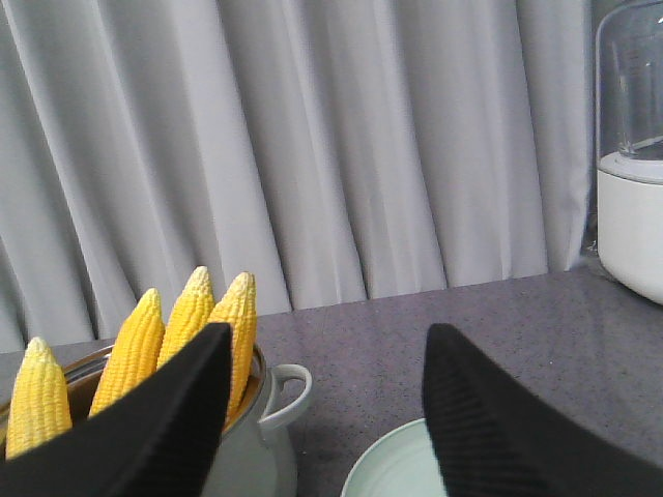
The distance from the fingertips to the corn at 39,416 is 39.7 cm.
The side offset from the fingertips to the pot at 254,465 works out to 5.4 cm left.
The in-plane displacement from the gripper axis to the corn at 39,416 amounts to 23.3 cm left and 21.7 cm down.
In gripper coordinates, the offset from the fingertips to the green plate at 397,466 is 6.1 cm right, 28.7 cm down and 25.1 cm forward.
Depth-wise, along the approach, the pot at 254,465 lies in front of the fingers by 18.5 cm.
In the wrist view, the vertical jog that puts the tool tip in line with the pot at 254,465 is 21.8 cm down.
